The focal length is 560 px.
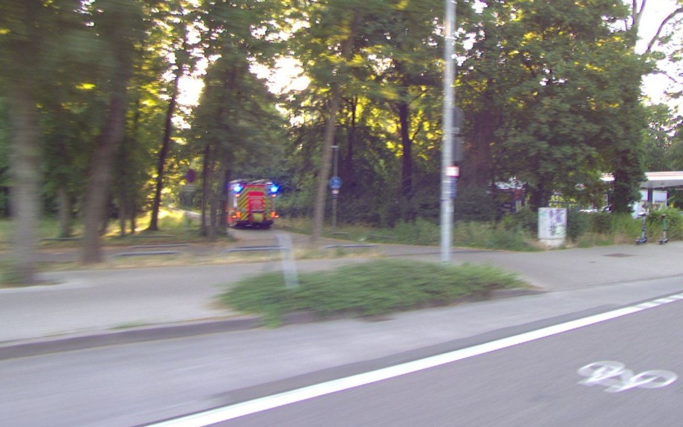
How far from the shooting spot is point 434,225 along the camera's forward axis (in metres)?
22.4

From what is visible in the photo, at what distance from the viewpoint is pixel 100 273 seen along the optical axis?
10473 mm

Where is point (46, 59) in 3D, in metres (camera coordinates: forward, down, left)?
(8.73, -2.29, 4.55)

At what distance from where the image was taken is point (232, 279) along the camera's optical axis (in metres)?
10.6

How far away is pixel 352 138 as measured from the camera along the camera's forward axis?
36772mm

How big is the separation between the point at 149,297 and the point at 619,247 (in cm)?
1696

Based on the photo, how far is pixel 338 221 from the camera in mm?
35640

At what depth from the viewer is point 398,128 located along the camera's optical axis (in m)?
33.8

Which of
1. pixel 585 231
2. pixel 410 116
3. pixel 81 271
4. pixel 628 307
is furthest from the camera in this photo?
pixel 410 116

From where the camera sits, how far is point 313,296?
832 cm

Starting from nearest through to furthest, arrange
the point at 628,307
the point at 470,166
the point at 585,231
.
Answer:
the point at 628,307 → the point at 585,231 → the point at 470,166

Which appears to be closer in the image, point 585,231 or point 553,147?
point 553,147

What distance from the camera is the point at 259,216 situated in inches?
1415

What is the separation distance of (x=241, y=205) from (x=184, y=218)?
8.16 meters

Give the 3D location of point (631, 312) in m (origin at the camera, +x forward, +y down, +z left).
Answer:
(8.49, 1.43, -4.39)

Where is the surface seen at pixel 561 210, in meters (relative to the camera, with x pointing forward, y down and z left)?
(20.29, -0.11, -7.95)

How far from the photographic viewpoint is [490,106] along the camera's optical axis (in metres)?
22.4

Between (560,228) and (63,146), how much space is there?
62.9 feet

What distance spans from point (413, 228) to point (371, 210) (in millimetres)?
8710

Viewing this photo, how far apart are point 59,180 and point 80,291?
15250mm

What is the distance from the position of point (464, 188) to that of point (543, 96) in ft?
17.1

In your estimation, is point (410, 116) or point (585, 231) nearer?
point (585, 231)

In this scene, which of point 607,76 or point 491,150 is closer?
point 607,76
